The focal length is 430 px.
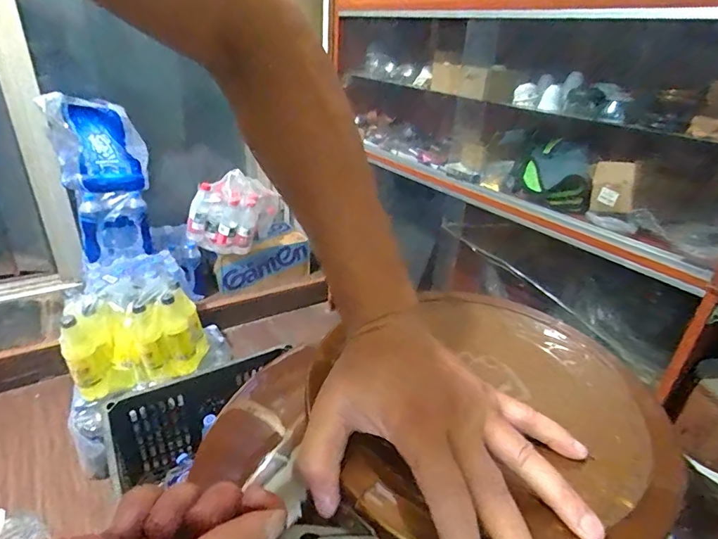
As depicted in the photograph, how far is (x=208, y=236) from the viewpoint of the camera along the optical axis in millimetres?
1714

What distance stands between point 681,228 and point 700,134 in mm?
190

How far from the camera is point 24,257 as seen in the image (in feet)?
5.848

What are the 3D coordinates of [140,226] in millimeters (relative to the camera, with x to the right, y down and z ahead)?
(-733, -146, 1481)

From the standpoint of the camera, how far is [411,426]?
22.8 cm

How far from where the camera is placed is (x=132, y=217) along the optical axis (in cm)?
145.9

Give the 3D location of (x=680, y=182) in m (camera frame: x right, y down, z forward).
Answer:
(0.610, -0.165, 0.799)

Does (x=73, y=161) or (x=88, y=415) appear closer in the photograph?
(x=88, y=415)

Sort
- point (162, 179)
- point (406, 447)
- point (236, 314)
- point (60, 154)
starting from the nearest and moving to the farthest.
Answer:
point (406, 447) → point (60, 154) → point (236, 314) → point (162, 179)

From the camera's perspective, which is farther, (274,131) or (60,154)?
(60,154)

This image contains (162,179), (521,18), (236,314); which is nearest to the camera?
(521,18)

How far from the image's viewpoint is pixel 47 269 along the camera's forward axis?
1793mm

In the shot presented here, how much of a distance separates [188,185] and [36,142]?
1.935ft

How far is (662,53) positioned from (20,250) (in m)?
2.170

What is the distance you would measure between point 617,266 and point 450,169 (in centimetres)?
51.6

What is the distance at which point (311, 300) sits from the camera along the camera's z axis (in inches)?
75.29

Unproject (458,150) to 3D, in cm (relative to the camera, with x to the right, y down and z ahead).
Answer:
(28.8, -34.4, 123.8)

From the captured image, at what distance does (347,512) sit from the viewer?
225 mm

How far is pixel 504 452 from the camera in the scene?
230 mm

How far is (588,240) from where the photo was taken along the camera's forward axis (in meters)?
0.878

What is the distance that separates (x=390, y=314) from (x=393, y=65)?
4.170 ft

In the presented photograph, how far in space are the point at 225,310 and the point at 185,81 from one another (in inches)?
45.25

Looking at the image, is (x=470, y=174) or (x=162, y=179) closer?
(x=470, y=174)
